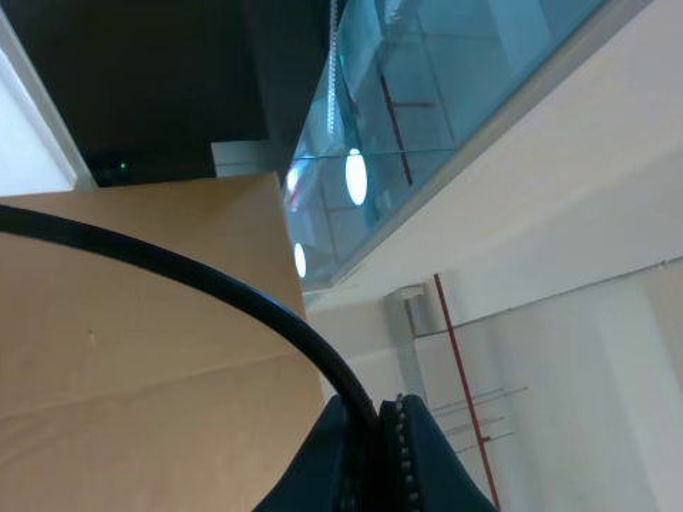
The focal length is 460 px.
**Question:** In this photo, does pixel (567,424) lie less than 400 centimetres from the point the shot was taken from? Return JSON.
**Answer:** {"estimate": true}

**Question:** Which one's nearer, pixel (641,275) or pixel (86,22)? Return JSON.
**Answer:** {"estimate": "pixel (86,22)"}

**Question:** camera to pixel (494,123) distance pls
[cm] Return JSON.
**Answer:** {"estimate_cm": 110.9}

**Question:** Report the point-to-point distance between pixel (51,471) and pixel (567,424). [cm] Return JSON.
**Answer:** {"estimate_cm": 275.9}

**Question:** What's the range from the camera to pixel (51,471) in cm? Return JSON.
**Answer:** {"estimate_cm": 84.2}

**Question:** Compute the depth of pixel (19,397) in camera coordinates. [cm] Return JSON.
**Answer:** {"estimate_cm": 85.8}

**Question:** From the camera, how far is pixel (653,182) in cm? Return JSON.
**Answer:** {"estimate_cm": 159.7}

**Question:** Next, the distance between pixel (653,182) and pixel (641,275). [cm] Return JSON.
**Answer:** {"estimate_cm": 74.3}

